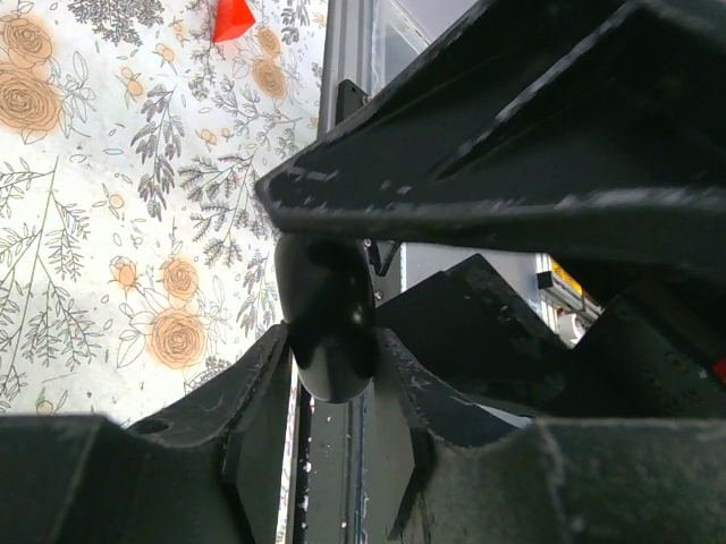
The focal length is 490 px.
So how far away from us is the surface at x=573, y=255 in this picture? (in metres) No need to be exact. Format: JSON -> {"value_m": 0.09}
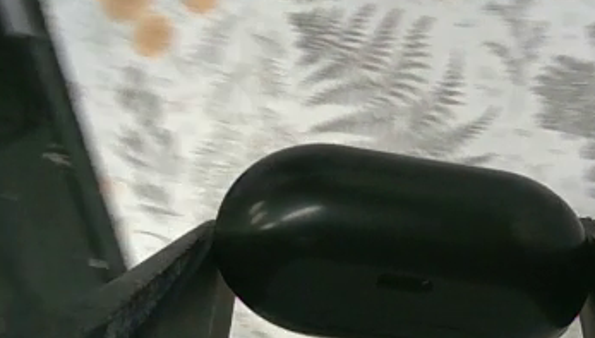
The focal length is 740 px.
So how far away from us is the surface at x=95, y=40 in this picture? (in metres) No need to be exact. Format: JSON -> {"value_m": 0.51}
